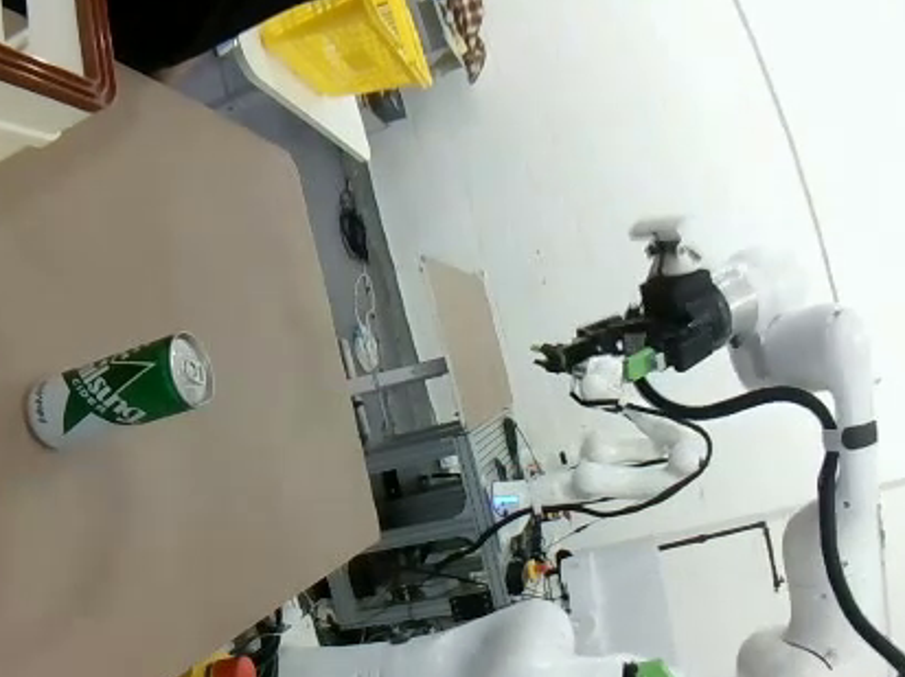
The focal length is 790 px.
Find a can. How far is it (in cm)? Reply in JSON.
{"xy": [161, 377], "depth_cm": 49.1}
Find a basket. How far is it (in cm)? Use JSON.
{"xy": [349, 42], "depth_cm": 115.1}
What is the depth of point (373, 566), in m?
3.02
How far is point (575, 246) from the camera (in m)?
4.22
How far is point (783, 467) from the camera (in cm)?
385.5
